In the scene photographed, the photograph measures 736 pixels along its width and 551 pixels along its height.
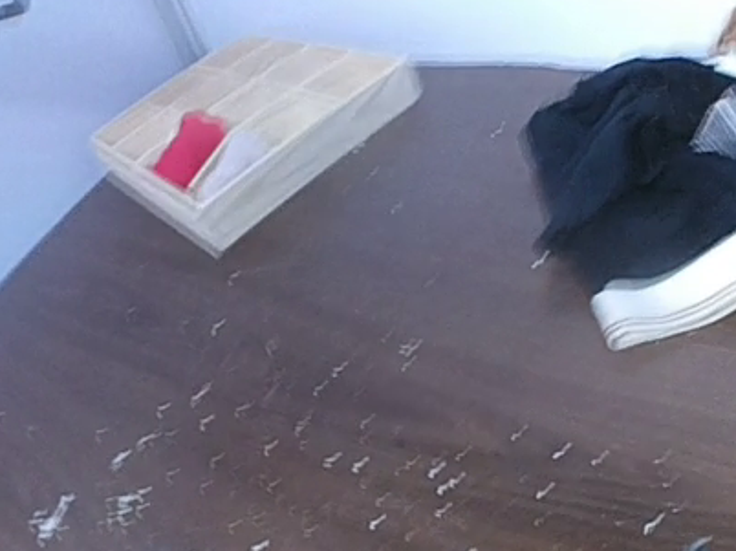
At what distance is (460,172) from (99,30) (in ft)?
1.906

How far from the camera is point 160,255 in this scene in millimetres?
590

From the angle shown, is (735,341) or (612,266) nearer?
(735,341)

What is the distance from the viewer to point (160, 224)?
63.1cm

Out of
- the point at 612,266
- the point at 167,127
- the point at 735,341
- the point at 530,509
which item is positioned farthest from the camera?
the point at 167,127

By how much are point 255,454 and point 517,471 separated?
16.7cm

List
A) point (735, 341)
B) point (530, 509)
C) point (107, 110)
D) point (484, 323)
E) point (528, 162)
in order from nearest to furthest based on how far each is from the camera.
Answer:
1. point (530, 509)
2. point (735, 341)
3. point (484, 323)
4. point (528, 162)
5. point (107, 110)

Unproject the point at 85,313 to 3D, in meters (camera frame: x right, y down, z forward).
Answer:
(-0.275, 0.038, 0.561)

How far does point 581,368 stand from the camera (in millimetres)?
356

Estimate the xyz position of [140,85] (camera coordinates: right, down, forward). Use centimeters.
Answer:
(-34.2, -27.9, 85.3)

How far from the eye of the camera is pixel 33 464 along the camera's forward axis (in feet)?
1.443

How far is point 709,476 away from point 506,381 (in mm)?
135

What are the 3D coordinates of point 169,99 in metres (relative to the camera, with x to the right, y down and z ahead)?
(-0.262, -0.227, 0.763)

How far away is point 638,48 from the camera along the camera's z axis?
55.3 centimetres

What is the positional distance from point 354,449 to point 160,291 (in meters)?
0.268

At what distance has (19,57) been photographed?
68.4 centimetres

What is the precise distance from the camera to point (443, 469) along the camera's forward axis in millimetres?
340

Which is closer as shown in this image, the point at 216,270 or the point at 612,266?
the point at 612,266

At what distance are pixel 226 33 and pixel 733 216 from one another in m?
0.738

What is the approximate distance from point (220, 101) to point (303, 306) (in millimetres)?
336

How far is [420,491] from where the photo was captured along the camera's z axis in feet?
1.099

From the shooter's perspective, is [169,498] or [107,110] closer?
[169,498]

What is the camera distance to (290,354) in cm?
44.1
